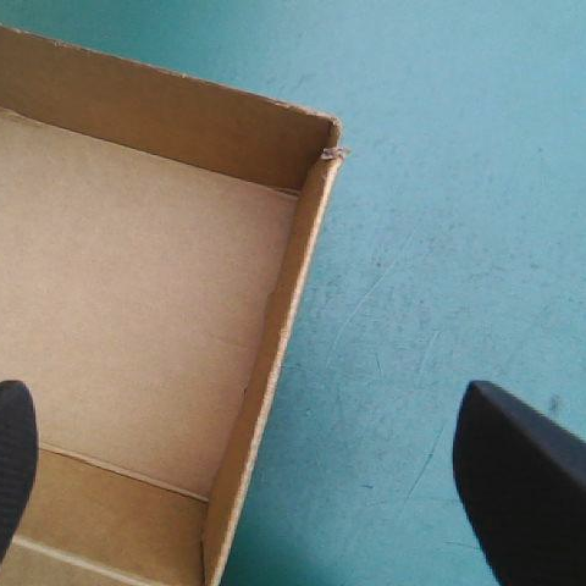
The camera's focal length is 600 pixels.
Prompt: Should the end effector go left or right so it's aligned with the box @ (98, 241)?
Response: left

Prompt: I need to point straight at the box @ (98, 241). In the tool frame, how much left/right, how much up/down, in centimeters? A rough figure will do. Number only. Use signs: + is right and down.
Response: (-8, 4)

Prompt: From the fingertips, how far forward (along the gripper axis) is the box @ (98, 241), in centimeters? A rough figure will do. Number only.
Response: 23

